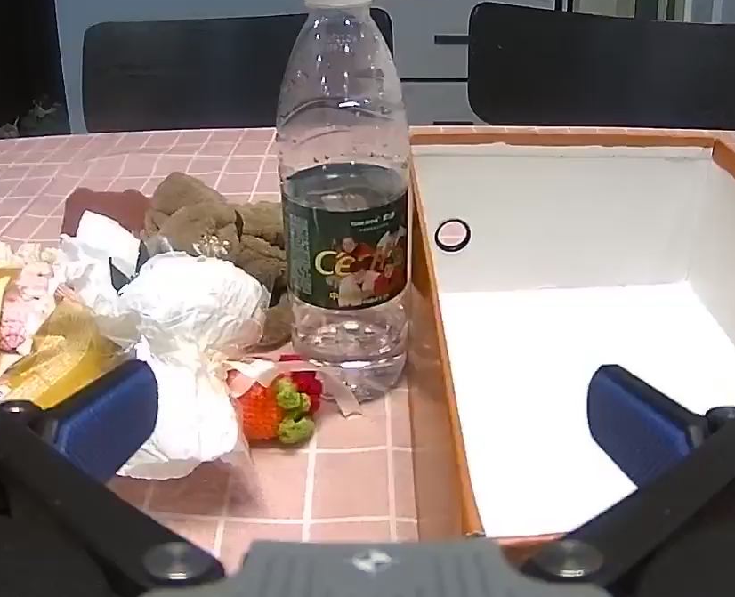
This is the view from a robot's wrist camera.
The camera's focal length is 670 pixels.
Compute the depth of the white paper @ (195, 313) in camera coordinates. 11.6 inches
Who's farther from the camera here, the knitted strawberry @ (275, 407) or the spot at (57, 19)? the spot at (57, 19)
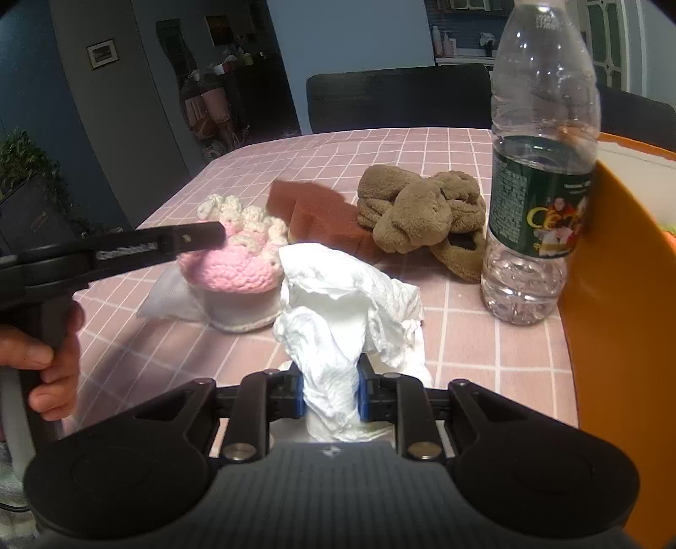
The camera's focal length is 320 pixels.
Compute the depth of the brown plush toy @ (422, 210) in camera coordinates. 8.0 inches
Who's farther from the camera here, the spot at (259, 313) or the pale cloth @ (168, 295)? the pale cloth @ (168, 295)
